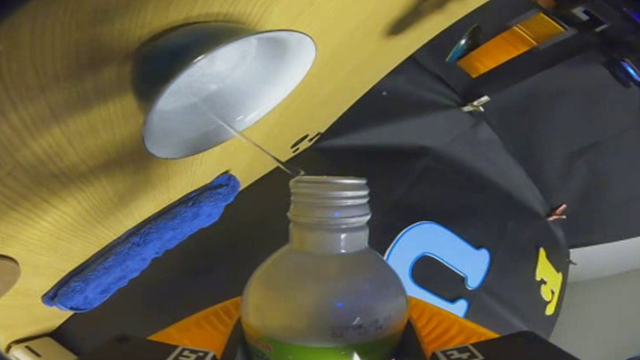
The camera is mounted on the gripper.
From where this photo was taken, how far away is the bottle @ [325, 315]?
Roughly 0.076 meters
How far from the camera would you say the cloth @ [145, 243] is?
Roughly 0.267 meters
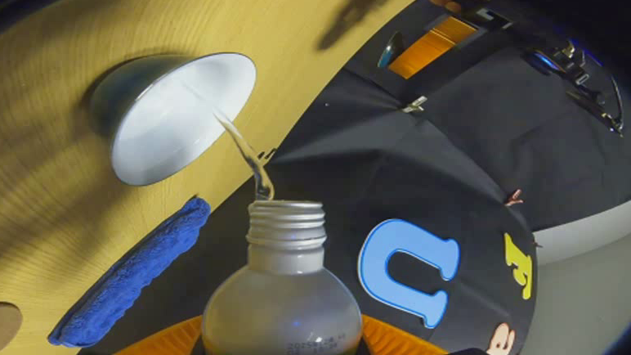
From where this photo was taken, how far away is the blue cloth @ [131, 276]?
Roughly 0.224 meters
How far from the camera would you say the surface at [272, 298] is?
Roughly 0.077 meters
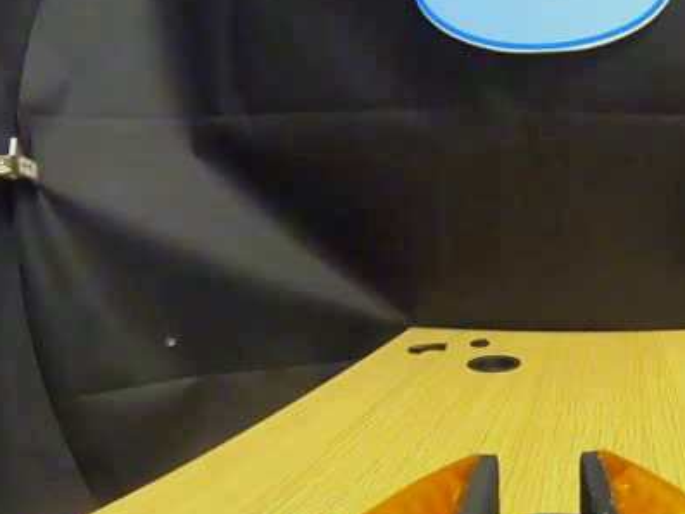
From where this photo was taken, how far away is the surface at [656, 299]?
Roughly 0.562 meters
How far from the camera would you say the surface at [447, 173] is?
Roughly 0.609 meters
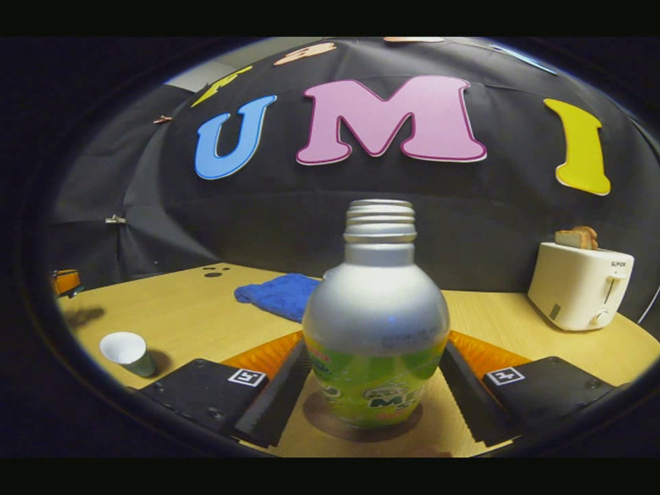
From where this photo was taken, how far away is the surface at [428, 347]?
Roughly 0.077 meters
How far from the camera would you say the surface at [445, 188] is?
Roughly 0.343 meters
